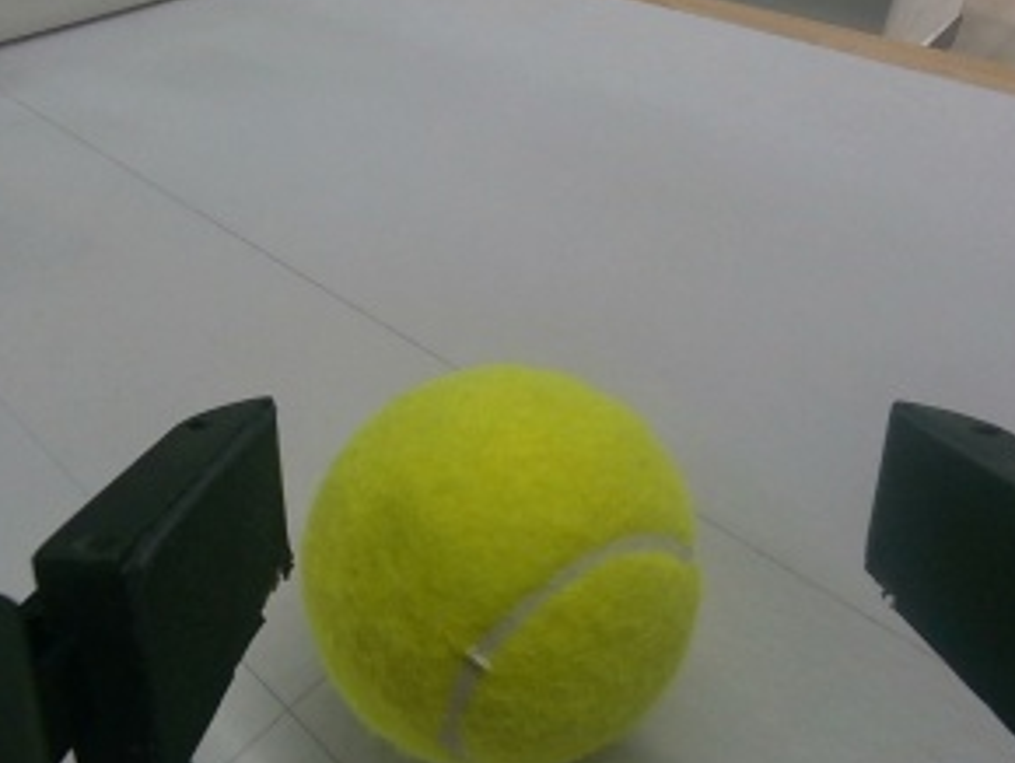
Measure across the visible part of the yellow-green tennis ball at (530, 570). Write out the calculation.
Actual span ≈ 6.2 cm
Edges: (302, 570), (694, 570)
Span in the image = 694 - 302 = 392 px
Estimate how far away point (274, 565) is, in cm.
10.3
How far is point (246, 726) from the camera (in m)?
0.145
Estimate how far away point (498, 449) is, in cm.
11.1
